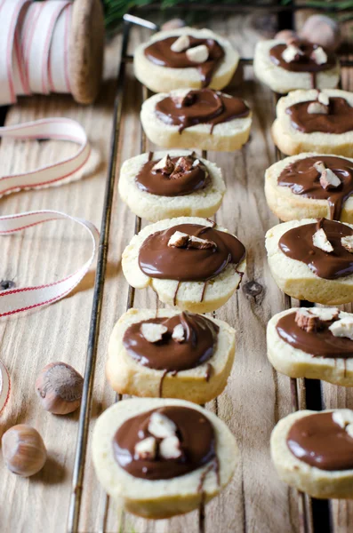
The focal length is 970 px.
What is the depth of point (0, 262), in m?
0.45
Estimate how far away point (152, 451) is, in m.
0.32
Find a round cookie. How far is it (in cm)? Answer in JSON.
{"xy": [160, 489], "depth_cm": 32.0}
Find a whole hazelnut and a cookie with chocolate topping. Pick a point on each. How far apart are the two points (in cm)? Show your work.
Whole hazelnut: pixel (60, 388), depth ≈ 38.1 cm
Cookie with chocolate topping: pixel (162, 455), depth ≈ 32.2 cm
Gap across the image ≈ 4.4 cm
Depth gap = 38.1 − 32.2 = 5.9 cm
Distance = √(gap across the image² + depth gap²) = √(4.4² + 5.9²) = 7.4 cm
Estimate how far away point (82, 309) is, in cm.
42.7
